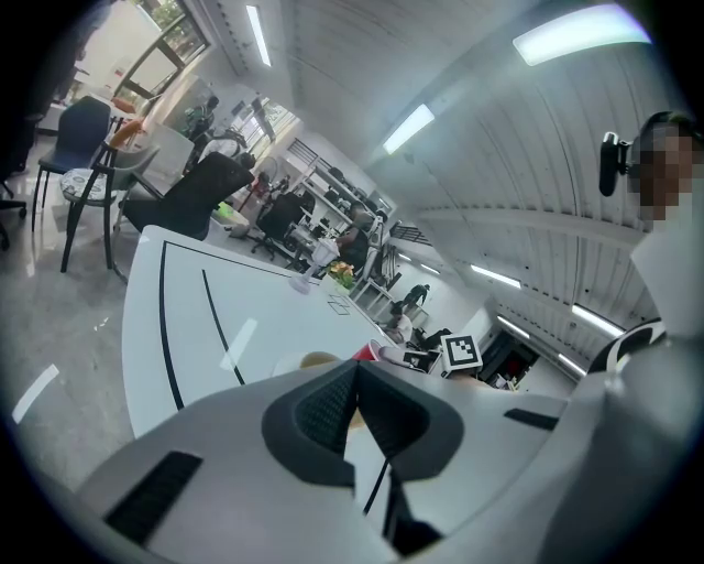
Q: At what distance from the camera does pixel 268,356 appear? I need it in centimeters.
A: That's 22.7 cm.
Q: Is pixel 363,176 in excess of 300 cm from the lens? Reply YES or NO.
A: YES.
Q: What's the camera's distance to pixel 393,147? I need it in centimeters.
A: 198.2 cm, roughly.
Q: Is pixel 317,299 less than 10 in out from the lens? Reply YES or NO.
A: NO.
